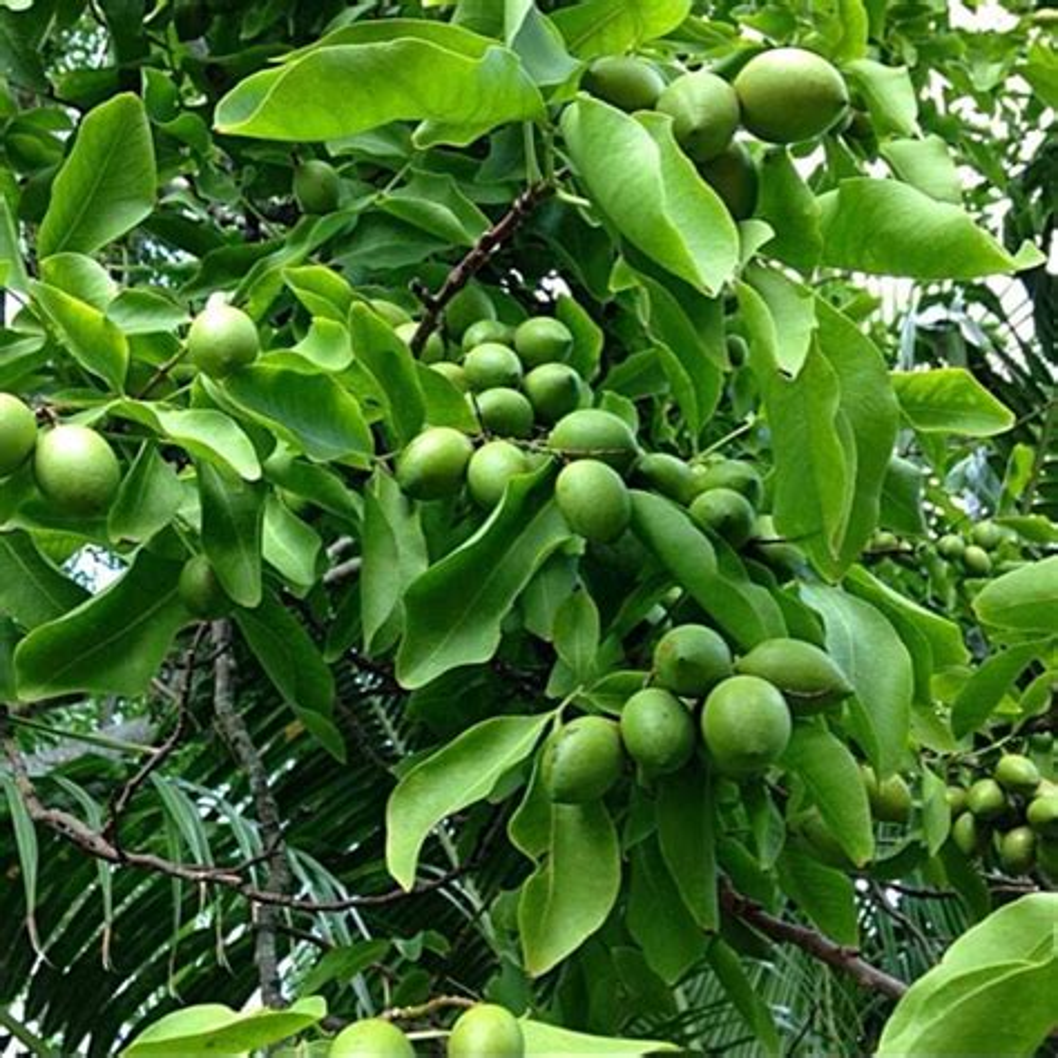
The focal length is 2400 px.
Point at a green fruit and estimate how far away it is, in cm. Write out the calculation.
Pixel: (791, 94)
Edges: (735, 90), (847, 99)
Size in the image = sqrt((847 - 735)**2 + (99 - 90)**2) = 112 px
True size ~ 3.1 cm
Distance from the camera = focal length * true size / size in the image = 2400 * 3.1 / 112 = 66.4 cm
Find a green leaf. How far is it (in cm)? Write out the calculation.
Pixel: (909, 235)
Edges: (824, 215), (1041, 262)
Size in the image = sqrt((1041 - 824)**2 + (262 - 215)**2) = 222 px
True size ~ 6.3 cm
Distance from the camera = focal length * true size / size in the image = 2400 * 6.3 / 222 = 68.1 cm
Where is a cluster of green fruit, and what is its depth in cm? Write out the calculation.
Pixel: (728, 106)
Edges: (585, 85), (844, 114)
Size in the image = sqrt((844 - 585)**2 + (114 - 85)**2) = 261 px
True size ~ 7.3 cm
Distance from the camera = focal length * true size / size in the image = 2400 * 7.3 / 261 = 67.1 cm
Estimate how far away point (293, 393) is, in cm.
69.7
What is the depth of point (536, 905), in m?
0.682
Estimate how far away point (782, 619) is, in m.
0.707
